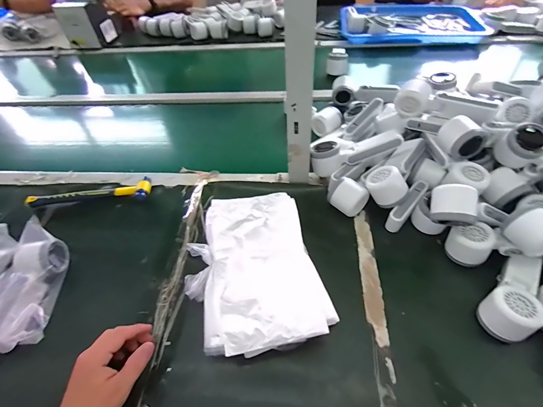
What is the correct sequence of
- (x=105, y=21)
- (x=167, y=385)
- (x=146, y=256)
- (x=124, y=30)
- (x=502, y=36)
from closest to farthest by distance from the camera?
(x=167, y=385) < (x=146, y=256) < (x=502, y=36) < (x=105, y=21) < (x=124, y=30)

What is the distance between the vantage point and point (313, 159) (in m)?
0.57

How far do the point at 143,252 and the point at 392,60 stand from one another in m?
1.02

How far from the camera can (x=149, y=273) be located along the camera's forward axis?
0.50 metres

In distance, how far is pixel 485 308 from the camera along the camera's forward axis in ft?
1.31

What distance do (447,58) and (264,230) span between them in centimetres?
99.3

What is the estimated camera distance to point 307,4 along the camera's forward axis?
36.3cm

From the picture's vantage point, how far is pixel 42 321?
0.46 meters

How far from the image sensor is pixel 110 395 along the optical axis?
1.114 ft

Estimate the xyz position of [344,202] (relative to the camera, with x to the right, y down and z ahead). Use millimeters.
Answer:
(127, -1, 511)

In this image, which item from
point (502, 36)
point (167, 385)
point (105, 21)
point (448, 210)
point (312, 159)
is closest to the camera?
point (167, 385)

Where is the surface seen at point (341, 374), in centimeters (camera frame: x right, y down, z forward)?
(9.1, 22.2, 38.4)

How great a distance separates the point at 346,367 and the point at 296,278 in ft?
0.43

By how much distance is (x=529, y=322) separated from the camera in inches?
14.33

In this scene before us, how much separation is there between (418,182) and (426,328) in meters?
0.24

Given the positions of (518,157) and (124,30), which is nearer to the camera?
(518,157)

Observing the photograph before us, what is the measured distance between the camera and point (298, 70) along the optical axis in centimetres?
42.4

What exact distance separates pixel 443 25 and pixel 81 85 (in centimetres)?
153.3

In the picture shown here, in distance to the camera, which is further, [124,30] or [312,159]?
[124,30]

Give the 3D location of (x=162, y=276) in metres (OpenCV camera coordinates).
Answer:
(-0.183, 0.122, 0.493)

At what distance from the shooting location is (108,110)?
2.44 metres

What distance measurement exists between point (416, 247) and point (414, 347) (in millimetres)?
166
